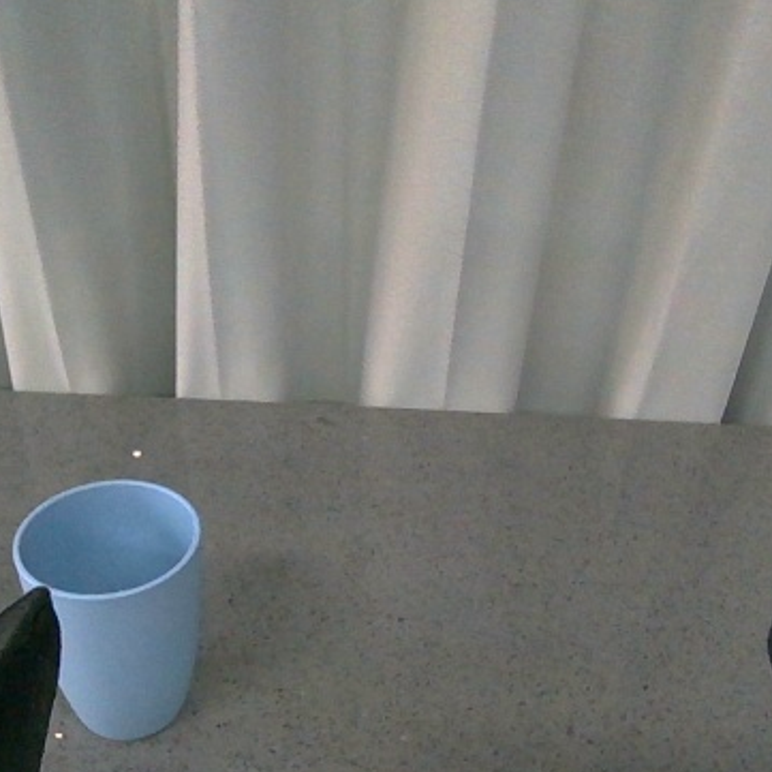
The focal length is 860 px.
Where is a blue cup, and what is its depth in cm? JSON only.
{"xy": [110, 606], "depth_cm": 34.0}
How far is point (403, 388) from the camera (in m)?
0.683
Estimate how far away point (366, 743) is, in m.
0.409
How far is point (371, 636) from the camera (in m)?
0.470
